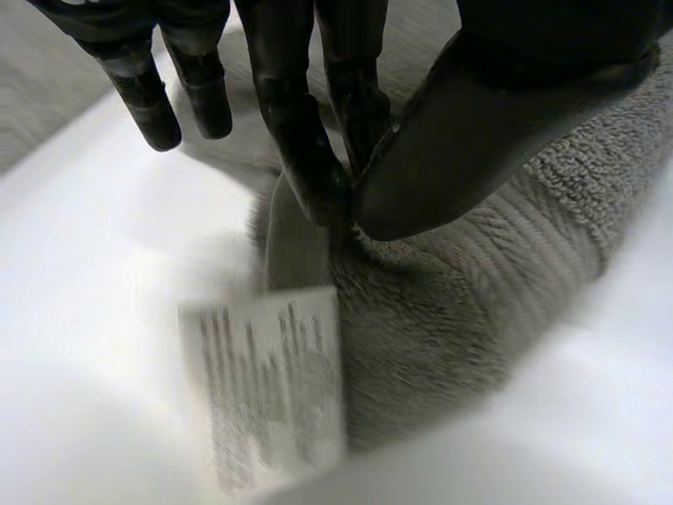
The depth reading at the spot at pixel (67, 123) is 591 millimeters.
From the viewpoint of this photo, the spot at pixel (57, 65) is 569 millimeters away.
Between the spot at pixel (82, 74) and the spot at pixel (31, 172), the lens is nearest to the spot at pixel (31, 172).
